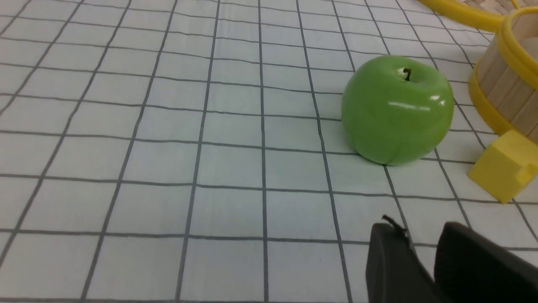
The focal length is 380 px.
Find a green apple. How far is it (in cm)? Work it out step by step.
Pixel: (398, 97)
Endpoints: (343, 94), (448, 129)
Span in pixels = sqrt((448 - 343)^2 + (129 - 94)^2) = 111 px
Real span ≈ 7.6 cm
Distance = focal length * real span / span in pixels = 380 * 7.6 / 111 = 26.0 cm
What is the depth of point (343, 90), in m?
0.359
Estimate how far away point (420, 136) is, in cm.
25.7
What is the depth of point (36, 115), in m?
0.280
